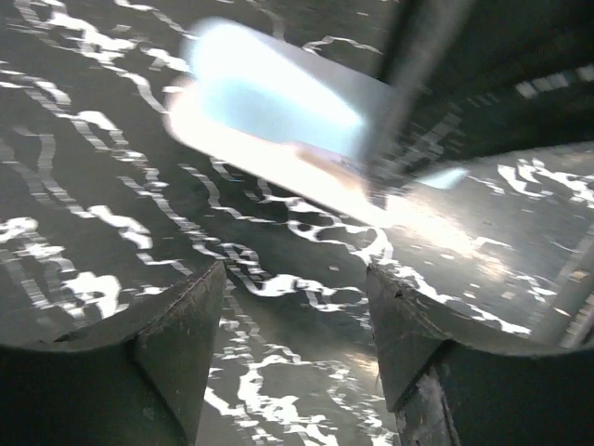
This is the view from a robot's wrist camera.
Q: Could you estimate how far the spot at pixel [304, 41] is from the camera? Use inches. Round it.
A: It's about 11 in away.
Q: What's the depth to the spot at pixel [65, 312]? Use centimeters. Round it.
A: 28 cm or so.
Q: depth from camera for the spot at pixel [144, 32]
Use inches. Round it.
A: The depth is 11 in.
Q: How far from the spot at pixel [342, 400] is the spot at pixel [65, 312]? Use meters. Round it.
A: About 0.22 m.
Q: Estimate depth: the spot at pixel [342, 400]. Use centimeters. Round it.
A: It's 27 cm away.
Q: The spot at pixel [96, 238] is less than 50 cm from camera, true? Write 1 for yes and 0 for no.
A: 1
